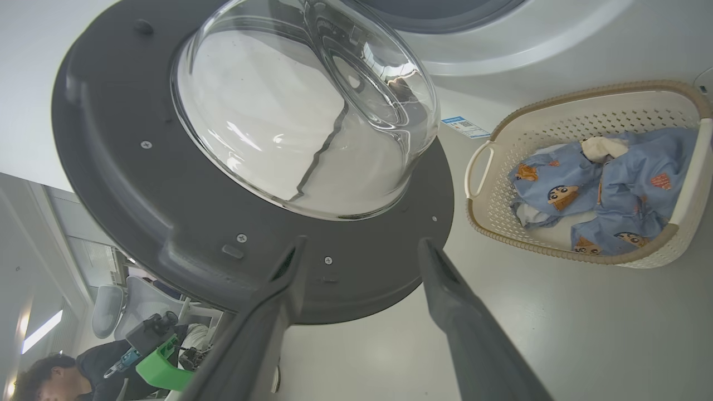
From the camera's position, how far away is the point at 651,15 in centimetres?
23.8

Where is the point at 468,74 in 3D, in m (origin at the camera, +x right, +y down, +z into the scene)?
(0.184, -0.208, 0.447)

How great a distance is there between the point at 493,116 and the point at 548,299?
35.5 centimetres

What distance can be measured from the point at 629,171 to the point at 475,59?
0.823 ft

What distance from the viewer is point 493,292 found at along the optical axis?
21.99 inches

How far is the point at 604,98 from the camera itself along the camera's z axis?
1.192 feet

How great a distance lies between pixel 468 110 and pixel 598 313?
41.3 cm

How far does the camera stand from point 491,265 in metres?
0.578

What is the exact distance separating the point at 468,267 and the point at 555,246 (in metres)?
0.197

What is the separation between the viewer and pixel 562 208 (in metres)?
0.438

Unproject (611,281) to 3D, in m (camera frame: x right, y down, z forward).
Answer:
(0.376, 0.118, 0.392)

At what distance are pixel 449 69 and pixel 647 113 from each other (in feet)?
0.895

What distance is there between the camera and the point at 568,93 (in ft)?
1.311

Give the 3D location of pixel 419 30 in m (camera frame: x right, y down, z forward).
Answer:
(0.094, -0.252, 0.401)

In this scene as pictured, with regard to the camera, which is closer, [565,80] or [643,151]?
[643,151]

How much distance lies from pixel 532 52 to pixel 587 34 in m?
0.070

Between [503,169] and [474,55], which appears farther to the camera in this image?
[503,169]

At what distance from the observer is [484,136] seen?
2.203 ft

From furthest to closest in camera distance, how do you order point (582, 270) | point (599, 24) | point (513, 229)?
point (513, 229)
point (582, 270)
point (599, 24)

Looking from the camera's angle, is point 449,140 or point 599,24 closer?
point 599,24

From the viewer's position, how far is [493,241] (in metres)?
0.594

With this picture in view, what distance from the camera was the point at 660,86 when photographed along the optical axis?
11.94 inches

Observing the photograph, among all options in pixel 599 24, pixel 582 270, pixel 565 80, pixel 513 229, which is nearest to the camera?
pixel 599 24
